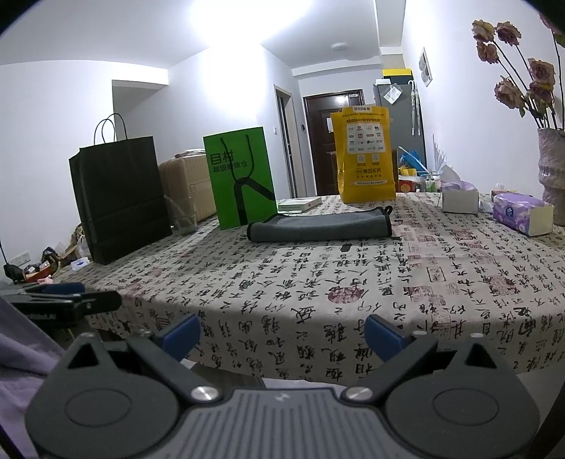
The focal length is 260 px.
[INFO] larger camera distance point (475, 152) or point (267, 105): Point (267, 105)
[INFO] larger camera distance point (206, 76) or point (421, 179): Point (206, 76)
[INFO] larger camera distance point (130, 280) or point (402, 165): Point (402, 165)
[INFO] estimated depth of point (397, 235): 0.5 m
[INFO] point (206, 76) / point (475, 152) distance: 3.3 m
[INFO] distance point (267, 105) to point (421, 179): 2.3 m
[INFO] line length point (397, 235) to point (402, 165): 2.6 m
